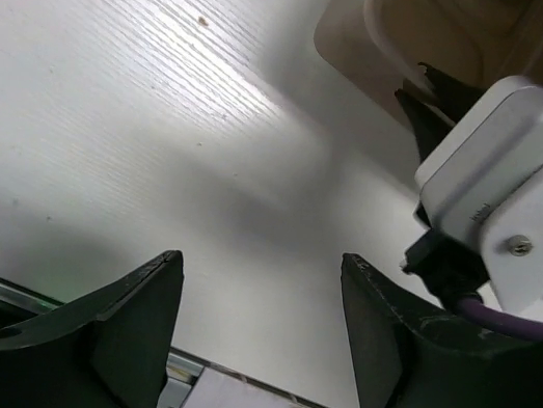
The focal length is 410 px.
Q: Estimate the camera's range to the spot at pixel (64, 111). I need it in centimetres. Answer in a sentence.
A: Its depth is about 25.1 cm.
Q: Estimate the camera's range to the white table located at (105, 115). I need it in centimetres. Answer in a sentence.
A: Its depth is about 25.9 cm.
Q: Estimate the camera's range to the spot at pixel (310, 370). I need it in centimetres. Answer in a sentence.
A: Its depth is about 35.1 cm.
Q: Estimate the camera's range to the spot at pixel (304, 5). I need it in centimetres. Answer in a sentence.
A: Its depth is about 28.8 cm.
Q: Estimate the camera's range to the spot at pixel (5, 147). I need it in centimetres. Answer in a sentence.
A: Its depth is about 24.5 cm.
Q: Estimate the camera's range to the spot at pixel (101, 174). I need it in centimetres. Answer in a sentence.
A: Its depth is about 26.5 cm.
